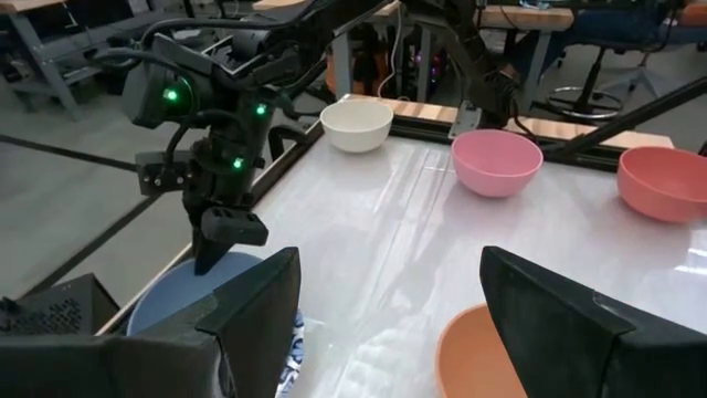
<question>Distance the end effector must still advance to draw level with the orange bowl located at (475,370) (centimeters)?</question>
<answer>21.0 centimeters forward.</answer>
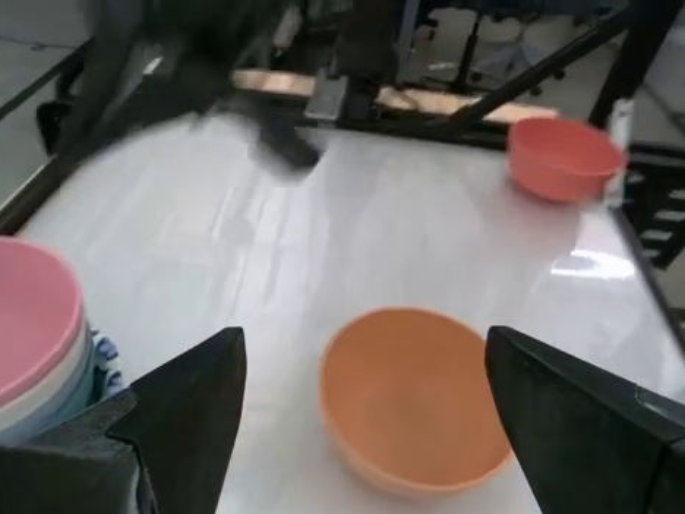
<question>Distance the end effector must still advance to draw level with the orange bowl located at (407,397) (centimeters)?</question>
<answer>25.7 centimeters forward.</answer>
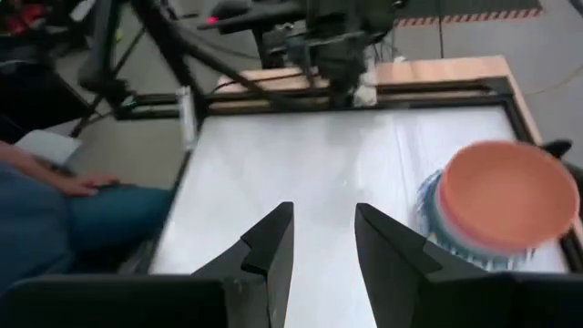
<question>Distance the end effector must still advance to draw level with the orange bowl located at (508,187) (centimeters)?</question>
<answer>29.9 centimeters forward.</answer>
